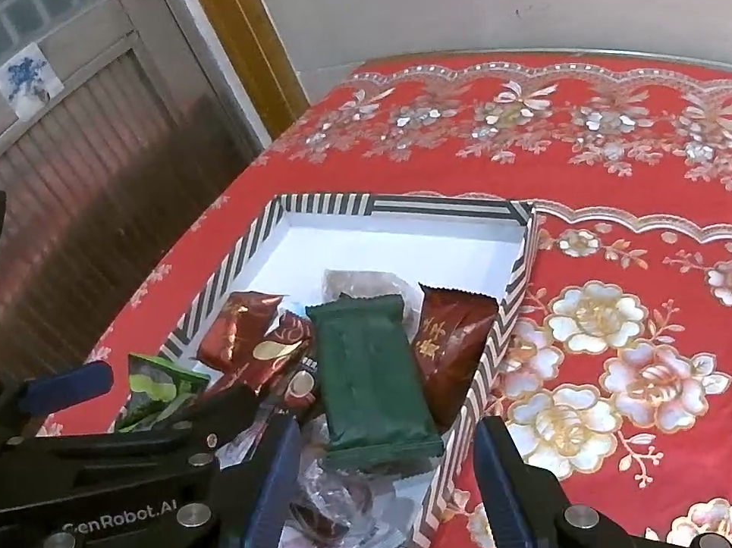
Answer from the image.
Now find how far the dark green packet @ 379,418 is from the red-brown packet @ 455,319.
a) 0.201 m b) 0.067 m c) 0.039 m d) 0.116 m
b) 0.067 m
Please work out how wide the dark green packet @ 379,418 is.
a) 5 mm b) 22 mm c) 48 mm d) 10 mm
c) 48 mm
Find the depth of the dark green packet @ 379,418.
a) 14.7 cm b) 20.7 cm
b) 20.7 cm
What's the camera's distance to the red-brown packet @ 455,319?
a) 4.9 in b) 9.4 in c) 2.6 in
b) 9.4 in
